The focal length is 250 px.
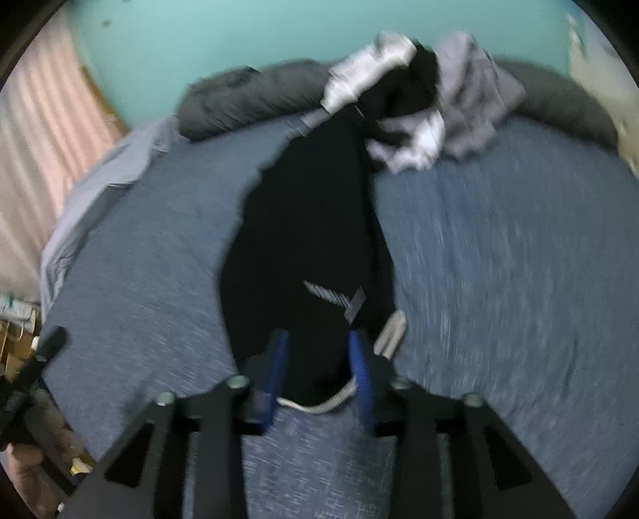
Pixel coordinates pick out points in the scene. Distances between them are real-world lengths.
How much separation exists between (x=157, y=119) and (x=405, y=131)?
5.340 ft

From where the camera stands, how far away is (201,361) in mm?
284

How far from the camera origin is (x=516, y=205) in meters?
0.30

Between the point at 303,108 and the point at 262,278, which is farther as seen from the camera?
the point at 303,108

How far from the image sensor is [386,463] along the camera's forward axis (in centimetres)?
17.5

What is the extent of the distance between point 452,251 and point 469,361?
5.65 inches

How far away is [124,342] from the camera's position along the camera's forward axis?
1.073 feet

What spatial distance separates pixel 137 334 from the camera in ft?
1.08

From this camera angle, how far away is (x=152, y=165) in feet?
2.86

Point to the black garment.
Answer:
(312,224)

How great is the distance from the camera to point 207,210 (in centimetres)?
48.4

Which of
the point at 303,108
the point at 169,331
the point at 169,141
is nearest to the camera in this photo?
the point at 169,331

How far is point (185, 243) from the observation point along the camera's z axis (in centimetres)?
43.2

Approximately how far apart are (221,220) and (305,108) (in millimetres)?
512

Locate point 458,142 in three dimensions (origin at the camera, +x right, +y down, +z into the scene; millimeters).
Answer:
(288, -271, 393)

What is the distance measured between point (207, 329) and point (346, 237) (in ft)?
0.73

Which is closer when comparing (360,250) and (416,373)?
(416,373)

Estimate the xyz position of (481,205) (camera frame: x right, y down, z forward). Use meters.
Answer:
(0.260, -0.110, 0.316)
